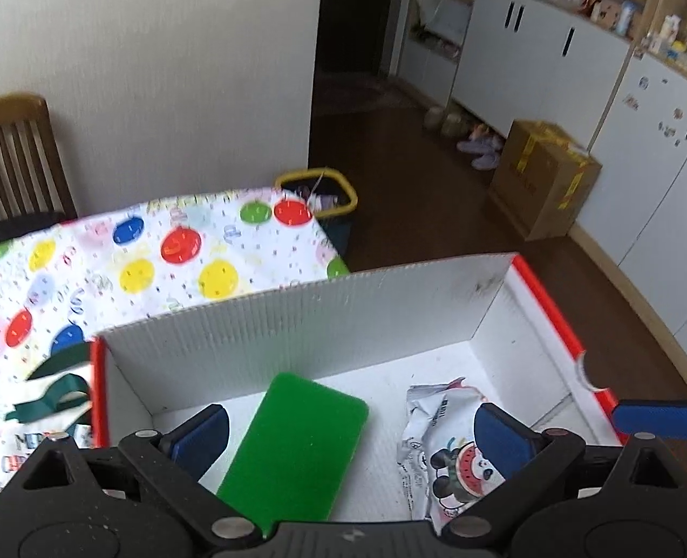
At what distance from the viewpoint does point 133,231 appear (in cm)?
39.8

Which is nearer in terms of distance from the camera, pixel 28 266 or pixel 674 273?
pixel 28 266

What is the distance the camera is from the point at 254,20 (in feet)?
2.894

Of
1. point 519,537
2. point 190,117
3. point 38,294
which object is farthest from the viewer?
point 190,117

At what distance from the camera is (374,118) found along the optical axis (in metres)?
2.269

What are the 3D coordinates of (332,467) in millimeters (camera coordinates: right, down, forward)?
(-7, 115, 230)

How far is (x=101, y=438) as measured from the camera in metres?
0.156

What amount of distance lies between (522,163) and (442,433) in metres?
1.579

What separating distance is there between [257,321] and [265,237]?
0.187 m

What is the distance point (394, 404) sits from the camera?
297 mm

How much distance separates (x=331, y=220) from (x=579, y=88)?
127.6 centimetres

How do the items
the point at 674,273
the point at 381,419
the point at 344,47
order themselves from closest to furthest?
the point at 381,419
the point at 674,273
the point at 344,47

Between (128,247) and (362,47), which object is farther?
(362,47)

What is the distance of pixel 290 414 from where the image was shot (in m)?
0.250

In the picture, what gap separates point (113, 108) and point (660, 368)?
207.1 centimetres

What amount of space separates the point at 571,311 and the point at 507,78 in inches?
48.51

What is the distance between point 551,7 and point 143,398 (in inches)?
81.74

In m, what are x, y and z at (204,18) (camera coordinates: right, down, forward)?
(-0.349, -0.664, 0.823)

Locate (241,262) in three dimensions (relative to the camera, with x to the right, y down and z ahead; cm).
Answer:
(-9.7, -1.7, 37.9)

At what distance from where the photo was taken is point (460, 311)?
0.988 ft

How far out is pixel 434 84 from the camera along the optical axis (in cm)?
236.7

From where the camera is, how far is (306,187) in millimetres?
1284

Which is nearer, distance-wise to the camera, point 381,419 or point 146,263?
point 381,419
